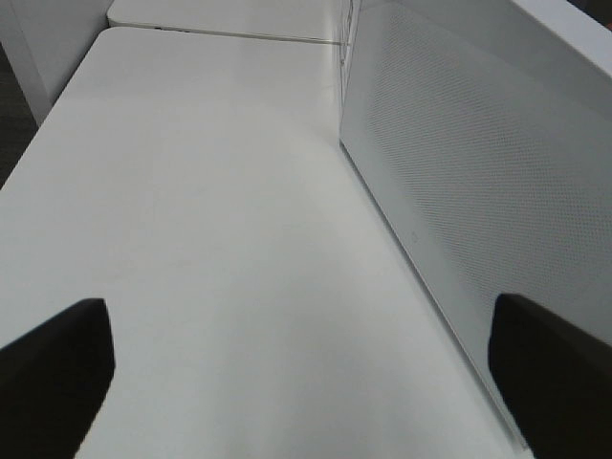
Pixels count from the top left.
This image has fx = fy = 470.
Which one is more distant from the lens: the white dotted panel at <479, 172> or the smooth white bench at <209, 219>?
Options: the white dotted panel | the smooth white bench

the smooth white bench

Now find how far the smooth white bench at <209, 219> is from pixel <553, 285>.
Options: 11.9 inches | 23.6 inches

11.9 inches

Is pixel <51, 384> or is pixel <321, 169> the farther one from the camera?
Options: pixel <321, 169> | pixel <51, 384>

pixel <321, 169>

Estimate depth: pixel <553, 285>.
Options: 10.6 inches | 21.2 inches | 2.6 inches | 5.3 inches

10.6 inches

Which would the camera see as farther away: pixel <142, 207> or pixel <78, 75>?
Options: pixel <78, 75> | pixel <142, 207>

pixel <78, 75>

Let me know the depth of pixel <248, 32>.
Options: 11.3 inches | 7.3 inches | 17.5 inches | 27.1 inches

27.1 inches

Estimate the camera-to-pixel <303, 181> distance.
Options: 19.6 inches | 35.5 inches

19.6 inches

